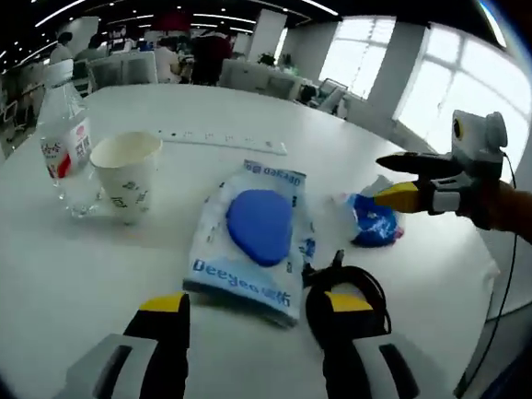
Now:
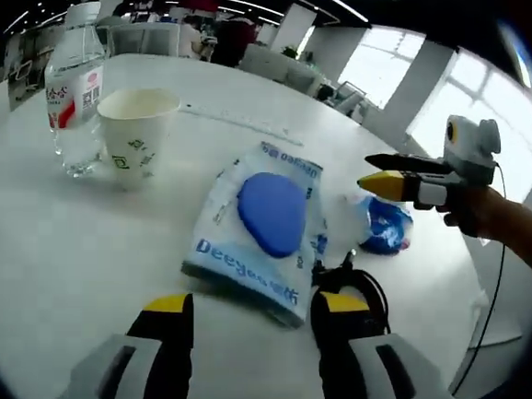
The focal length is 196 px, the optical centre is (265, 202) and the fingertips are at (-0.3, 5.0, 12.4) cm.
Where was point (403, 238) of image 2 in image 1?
[396, 227]
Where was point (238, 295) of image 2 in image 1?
[233, 303]
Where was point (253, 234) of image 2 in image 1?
[243, 248]
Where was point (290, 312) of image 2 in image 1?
[283, 314]
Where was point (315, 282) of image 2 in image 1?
[306, 283]
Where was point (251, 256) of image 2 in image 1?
[242, 268]
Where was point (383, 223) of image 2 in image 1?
[372, 217]
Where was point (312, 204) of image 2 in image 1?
[298, 211]
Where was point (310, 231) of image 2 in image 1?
[298, 237]
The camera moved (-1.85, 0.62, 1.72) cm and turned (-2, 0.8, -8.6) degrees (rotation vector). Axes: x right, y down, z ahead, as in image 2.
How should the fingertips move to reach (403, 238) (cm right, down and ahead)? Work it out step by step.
Match in image 1: (396, 227)
Lens distortion: too large to triangulate
Estimated depth ~ 24.9 cm
Right of the camera ~ 21.9 cm
Down from the camera ~ 5.7 cm
From the fingertips = (right, down, depth) - fingertips = (21.9, 5.7, 24.9) - (-0.3, 5.0, 12.4) = (22.2, 0.7, 12.5) cm
If I closed now, would that point be between the fingertips? no
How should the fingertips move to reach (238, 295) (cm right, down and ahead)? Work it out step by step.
Match in image 1: (233, 303)
Lens distortion: too large to triangulate
Estimated depth ~ 13.7 cm
Right of the camera ~ -2.0 cm
Down from the camera ~ 7.1 cm
From the fingertips = (right, down, depth) - fingertips = (-2.0, 7.1, 13.7) - (-0.3, 5.0, 12.4) = (-1.7, 2.1, 1.3) cm
If I closed now, would that point be between the fingertips? no
